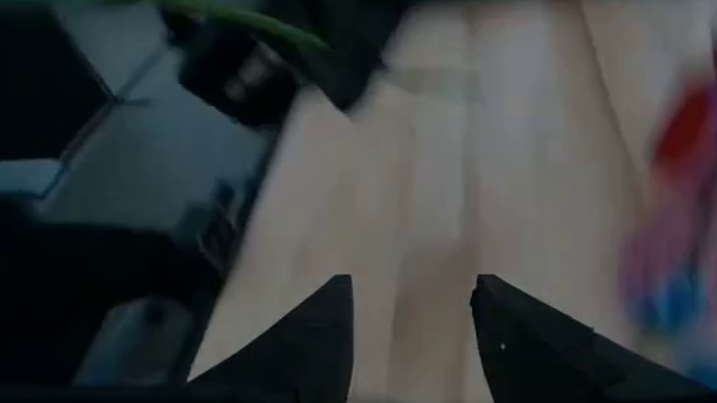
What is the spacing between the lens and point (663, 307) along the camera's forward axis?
0.275 metres

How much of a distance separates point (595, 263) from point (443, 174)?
0.482 ft

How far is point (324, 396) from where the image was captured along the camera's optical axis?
0.227ft

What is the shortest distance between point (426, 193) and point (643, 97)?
217 millimetres

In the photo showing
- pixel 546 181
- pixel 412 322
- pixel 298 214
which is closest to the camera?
pixel 412 322

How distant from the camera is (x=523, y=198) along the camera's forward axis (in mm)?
360

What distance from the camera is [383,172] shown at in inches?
16.59

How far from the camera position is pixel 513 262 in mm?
324

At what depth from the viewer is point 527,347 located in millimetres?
75

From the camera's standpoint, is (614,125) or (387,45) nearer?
(387,45)

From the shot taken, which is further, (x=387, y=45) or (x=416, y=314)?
(x=416, y=314)

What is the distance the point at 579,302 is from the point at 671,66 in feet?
0.905

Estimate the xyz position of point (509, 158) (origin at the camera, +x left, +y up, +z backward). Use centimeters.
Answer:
(-13.2, 3.7, -39.2)

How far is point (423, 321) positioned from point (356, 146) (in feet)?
0.677

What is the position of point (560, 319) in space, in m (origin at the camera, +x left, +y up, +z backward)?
(-0.035, -0.021, -0.077)

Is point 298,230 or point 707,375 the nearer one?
point 707,375

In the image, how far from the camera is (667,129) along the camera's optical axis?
0.368 metres

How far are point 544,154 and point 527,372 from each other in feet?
1.129

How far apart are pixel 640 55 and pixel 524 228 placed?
0.245m

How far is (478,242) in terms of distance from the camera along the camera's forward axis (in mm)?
343

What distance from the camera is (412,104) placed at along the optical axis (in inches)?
18.91

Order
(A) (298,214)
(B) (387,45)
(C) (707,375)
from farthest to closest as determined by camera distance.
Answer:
(A) (298,214), (C) (707,375), (B) (387,45)

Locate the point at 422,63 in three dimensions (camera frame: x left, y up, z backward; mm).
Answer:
(-74, 159, -526)
